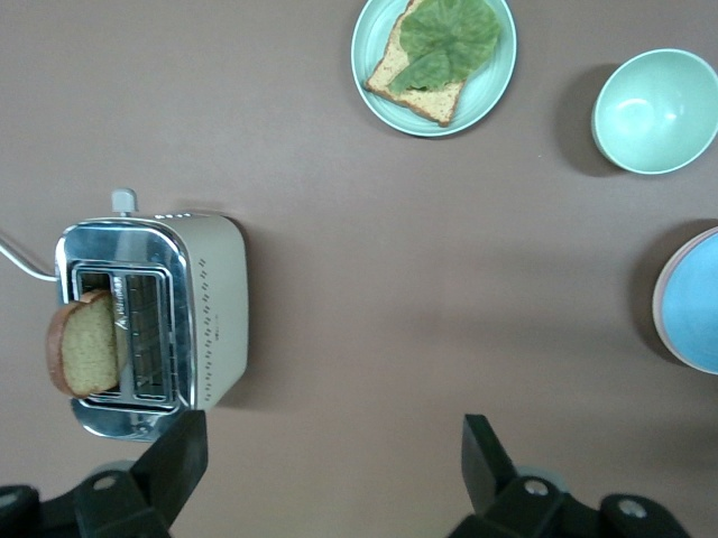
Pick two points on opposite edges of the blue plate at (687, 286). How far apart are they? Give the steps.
True size: about 14.9 cm
Edge pixels: (685, 244), (685, 362)
Size in the image = 362 - 244 = 118 px
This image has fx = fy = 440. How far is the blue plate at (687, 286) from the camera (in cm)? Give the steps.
Distance from the camera = focal length * true size / size in the image = 440 * 14.9 / 118 = 55.6 cm
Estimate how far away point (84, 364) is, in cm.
44.4
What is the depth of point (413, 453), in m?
0.640
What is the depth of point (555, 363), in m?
0.595
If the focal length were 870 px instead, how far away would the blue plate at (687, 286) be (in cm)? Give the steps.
Distance from the camera = focal length * true size / size in the image = 870 * 14.9 / 118 = 109.9 cm
